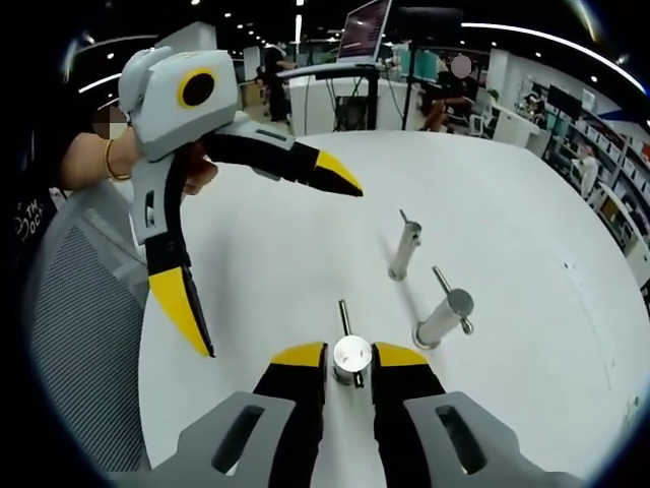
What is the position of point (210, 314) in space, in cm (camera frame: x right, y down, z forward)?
(-12.1, 6.3, 17.1)

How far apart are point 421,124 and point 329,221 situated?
228.0 cm

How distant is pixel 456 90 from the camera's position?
4.858ft

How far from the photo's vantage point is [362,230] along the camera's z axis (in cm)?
24.2

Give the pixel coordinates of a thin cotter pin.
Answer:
(344, 312)

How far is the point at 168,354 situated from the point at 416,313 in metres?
0.24

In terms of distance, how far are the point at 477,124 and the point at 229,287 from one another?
2713 mm

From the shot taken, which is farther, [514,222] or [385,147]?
[385,147]

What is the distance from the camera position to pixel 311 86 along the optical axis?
1.45m

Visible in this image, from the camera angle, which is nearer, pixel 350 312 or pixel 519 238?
pixel 350 312

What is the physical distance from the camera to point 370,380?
13.8cm

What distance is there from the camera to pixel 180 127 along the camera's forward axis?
92 mm

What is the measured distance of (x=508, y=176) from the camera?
368 mm

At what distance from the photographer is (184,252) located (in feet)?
0.32

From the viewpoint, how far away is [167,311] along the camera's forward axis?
0.07 m

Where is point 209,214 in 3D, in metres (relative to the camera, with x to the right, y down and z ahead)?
(-0.186, -0.049, 0.268)

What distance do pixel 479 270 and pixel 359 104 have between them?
2106mm

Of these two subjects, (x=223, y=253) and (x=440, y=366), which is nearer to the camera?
(x=440, y=366)
